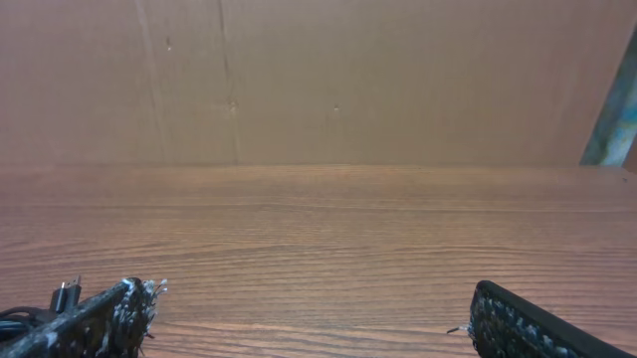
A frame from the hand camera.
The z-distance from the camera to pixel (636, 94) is 565 mm.
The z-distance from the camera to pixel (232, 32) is 546 mm.
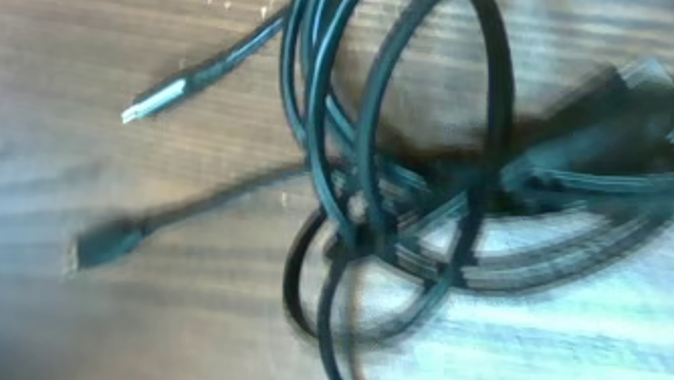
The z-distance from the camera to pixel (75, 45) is 251 mm.
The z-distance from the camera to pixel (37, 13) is 254 mm.
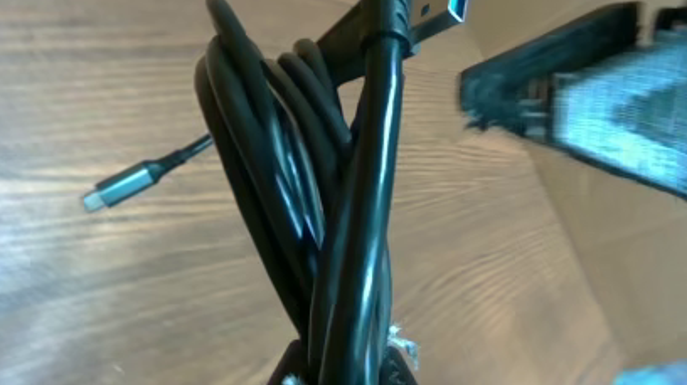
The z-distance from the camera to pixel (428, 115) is 758 mm.
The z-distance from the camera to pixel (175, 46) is 469 mm.
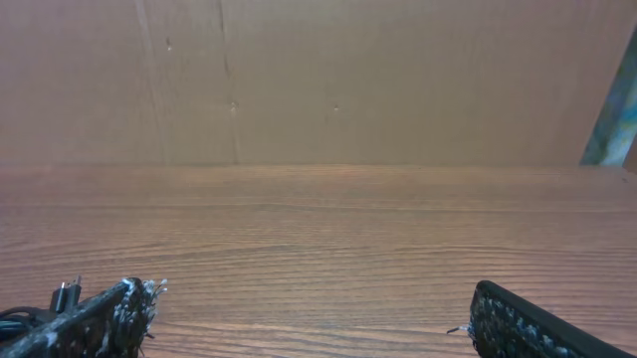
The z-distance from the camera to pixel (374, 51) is 550 mm.
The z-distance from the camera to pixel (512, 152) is 618 mm.
